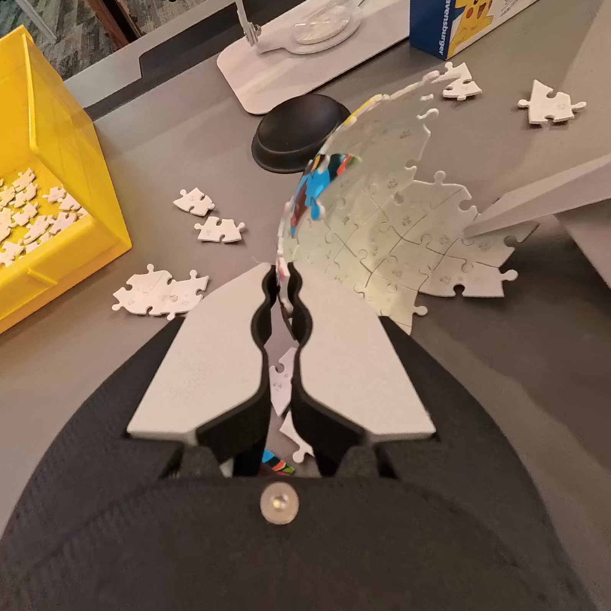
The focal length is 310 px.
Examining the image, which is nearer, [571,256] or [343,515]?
[343,515]

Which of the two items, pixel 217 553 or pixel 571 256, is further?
pixel 571 256

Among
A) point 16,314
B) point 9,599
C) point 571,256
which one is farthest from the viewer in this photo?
point 16,314

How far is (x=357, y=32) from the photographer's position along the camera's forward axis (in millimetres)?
303

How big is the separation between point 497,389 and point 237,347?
0.137 metres

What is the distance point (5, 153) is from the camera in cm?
34.9

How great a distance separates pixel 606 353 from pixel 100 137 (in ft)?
1.627

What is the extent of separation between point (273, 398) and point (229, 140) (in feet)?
0.816

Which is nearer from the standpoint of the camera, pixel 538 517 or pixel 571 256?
pixel 538 517

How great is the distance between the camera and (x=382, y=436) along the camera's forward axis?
0.215ft

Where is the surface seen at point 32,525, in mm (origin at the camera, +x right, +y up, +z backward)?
(-44, -35, -48)

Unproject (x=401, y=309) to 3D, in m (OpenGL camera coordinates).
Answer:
(0.053, -0.002, -0.182)

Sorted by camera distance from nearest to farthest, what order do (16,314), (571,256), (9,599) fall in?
(9,599), (571,256), (16,314)

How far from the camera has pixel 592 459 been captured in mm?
142

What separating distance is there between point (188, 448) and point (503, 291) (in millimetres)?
177

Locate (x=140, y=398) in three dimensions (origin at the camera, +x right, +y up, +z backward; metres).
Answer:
(-0.038, -0.021, -0.068)

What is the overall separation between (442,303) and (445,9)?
0.232 m

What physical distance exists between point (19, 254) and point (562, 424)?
1.436 ft

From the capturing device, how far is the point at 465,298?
0.179 meters

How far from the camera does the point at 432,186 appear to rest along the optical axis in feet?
0.562

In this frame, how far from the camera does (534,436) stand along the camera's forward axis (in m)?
0.149

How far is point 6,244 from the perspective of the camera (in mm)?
298

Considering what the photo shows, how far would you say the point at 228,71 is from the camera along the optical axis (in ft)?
1.096
